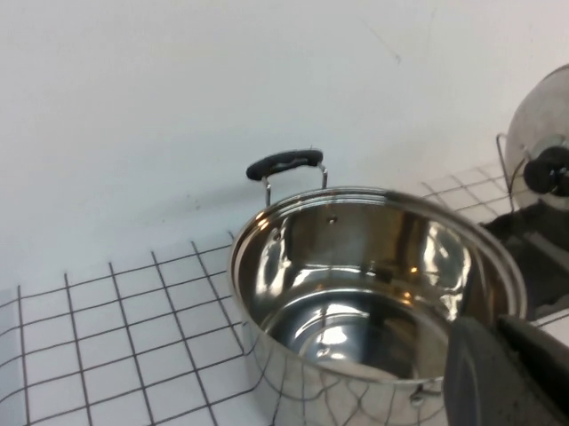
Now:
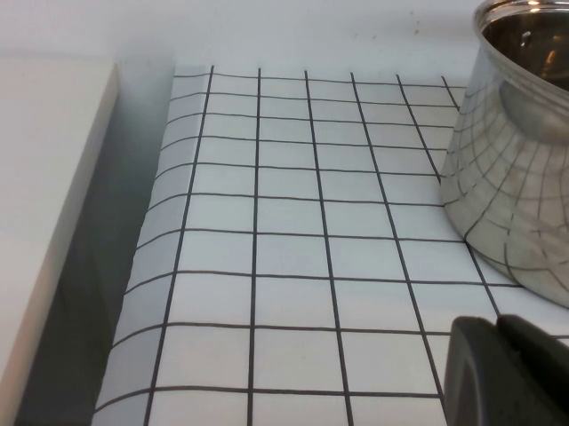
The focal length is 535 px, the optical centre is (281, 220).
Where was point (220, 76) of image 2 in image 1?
[28, 299]
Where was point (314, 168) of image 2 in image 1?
[140, 387]
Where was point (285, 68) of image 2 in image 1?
[91, 266]
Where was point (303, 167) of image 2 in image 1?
[130, 389]
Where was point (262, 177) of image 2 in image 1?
[95, 417]
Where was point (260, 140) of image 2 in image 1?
[84, 370]
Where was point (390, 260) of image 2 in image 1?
out of view
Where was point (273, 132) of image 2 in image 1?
[94, 356]
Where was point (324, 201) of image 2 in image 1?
[156, 424]
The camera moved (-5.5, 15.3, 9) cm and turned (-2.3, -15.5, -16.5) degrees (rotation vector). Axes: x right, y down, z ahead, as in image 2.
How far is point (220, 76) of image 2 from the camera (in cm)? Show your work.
Match in image 1: (28, 299)
Lens distortion: small
Without the rotation = (28, 299) rotated by (2.3, 15.5, 16.5) degrees = (180, 223)
Shift in y = 223 − 76 = 147 px
Pixels from centre = 223 − 220 = 3 px
Depth = (focal length × move down − pixels from centre × move ahead) / shift = (535 × 15.3 − 3 × 9) / 147 = (8185.5 − 27) / 147 = 8158.5 / 147 = 55.5 cm
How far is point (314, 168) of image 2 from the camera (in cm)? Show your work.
Match in image 1: (140, 387)
Lens distortion: small
Without the rotation = (140, 387) rotated by (2.3, 15.5, 16.5) degrees = (251, 333)
Shift in y = 333 − 168 = 165 px
Pixels from centre = 333 − 220 = 113 px
Depth = (focal length × move down − pixels from centre × move ahead) / shift = (535 × 15.3 − 113 × 9) / 165 = (8185.5 − 1017) / 165 = 7168.5 / 165 = 43.4 cm
